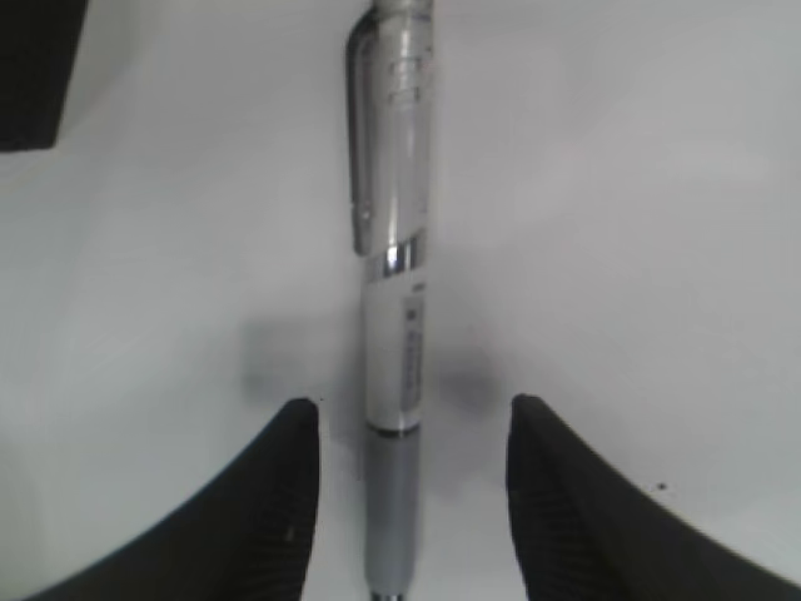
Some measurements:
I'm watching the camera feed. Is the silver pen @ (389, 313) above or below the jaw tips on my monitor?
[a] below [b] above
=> [b]
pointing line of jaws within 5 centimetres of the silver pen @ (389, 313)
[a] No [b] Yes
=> [b]
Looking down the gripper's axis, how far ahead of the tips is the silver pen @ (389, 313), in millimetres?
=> 10 millimetres
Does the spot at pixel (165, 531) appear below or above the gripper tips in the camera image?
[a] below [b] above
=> [a]
